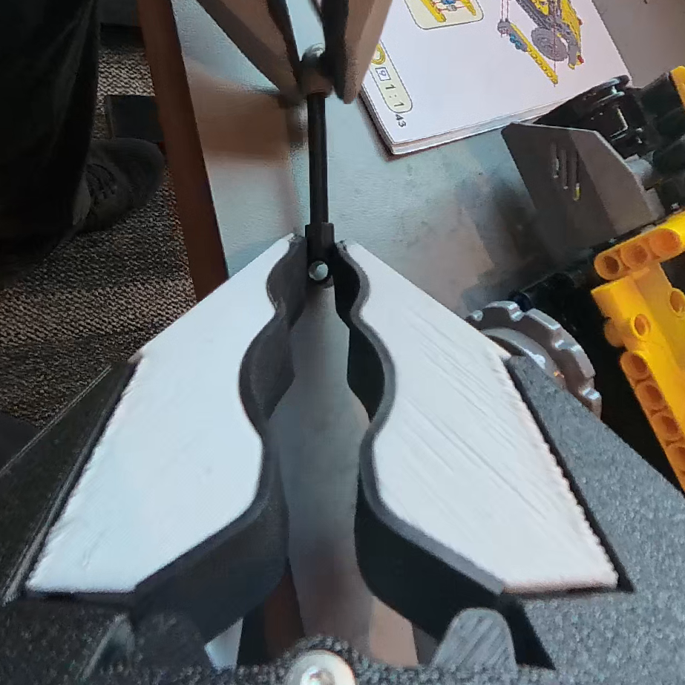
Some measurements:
<question>depth of the table at (429, 217)
In cm, please. A rough figure will do.</question>
<answer>I'd say 18 cm.</answer>
<question>Which one's nearer, pixel (37, 603) or pixel (526, 81)?</question>
<answer>Pretty sure it's pixel (37, 603).</answer>
<question>Estimate how far from the lens pixel (99, 600) is. In cm, please. A rough figure will do.</question>
<answer>6 cm from the camera.</answer>
<question>Which is more close to camera, pixel (539, 399) or pixel (275, 27)?</question>
<answer>It looks like pixel (539, 399) is nearer.</answer>
<question>What's the camera's distance to pixel (576, 53) in cm? A rough figure will do.</question>
<answer>It's roughly 22 cm from the lens.</answer>
<question>Can you tell how far pixel (151, 432) is from the camera in cm? A rough figure will do.</question>
<answer>I'd estimate 8 cm.</answer>
<question>need distance pixel (275, 27) to pixel (37, 603)
In cm, please. A rough figure will do.</question>
<answer>About 12 cm, straight-line.</answer>
